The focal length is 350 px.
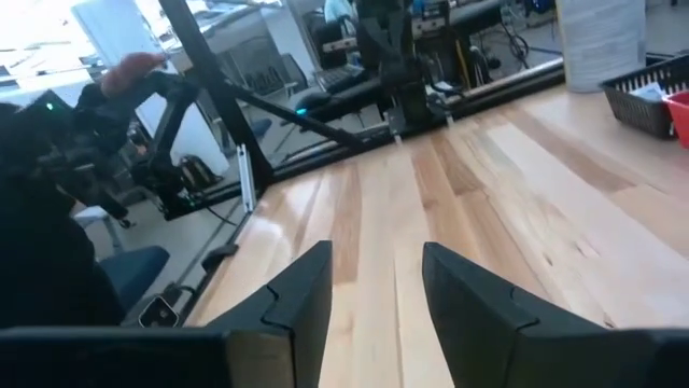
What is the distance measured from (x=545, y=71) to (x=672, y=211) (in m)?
0.481

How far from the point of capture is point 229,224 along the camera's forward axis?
67.7 centimetres

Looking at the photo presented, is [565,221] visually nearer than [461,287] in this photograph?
No

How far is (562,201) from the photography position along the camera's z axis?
0.365 meters

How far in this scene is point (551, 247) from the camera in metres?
0.314

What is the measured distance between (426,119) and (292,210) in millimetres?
323

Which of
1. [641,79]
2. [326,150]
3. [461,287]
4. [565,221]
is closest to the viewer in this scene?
[461,287]

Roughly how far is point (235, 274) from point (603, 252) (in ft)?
1.396

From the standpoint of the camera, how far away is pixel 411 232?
0.419 metres

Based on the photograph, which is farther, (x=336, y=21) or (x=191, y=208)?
(x=191, y=208)

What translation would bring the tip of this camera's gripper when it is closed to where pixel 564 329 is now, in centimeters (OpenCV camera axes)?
(2.6, 0.4, -5.2)

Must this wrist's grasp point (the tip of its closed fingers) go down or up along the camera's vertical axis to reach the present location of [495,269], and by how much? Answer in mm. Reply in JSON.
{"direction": "down", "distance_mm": 49}

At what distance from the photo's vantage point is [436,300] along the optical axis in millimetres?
93

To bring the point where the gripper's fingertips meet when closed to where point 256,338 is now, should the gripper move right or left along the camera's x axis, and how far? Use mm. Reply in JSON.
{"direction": "left", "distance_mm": 22}

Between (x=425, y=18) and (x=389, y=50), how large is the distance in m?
0.085

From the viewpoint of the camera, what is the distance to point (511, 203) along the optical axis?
39.5cm

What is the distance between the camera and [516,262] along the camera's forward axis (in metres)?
0.314

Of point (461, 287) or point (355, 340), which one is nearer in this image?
point (461, 287)

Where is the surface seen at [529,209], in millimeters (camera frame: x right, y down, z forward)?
(195, 16, 374)

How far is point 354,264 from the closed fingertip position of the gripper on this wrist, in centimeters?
30.2

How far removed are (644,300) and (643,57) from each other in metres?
0.484

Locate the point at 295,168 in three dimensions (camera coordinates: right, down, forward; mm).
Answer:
(-112, -58, 778)

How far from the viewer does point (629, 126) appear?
0.440 meters

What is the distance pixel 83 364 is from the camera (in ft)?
0.118

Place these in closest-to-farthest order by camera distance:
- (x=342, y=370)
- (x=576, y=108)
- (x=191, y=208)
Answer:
(x=342, y=370) → (x=576, y=108) → (x=191, y=208)

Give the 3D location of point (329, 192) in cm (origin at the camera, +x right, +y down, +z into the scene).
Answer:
(-2.9, -0.5, 62.4)

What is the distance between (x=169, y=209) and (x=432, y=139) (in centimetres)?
65.2
